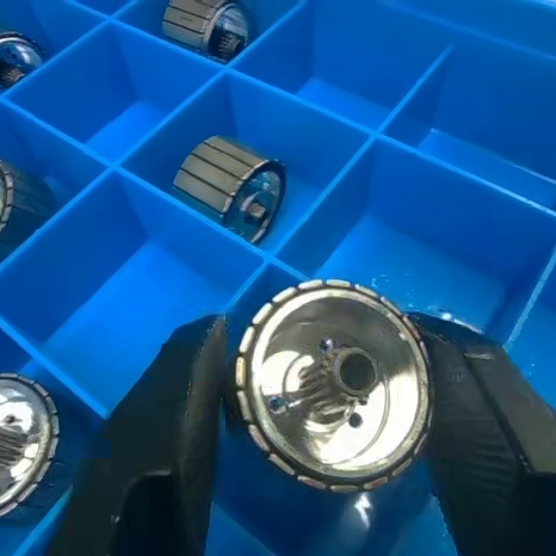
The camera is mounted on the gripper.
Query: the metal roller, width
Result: 3.7 centimeters
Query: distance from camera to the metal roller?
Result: 8.8 centimeters
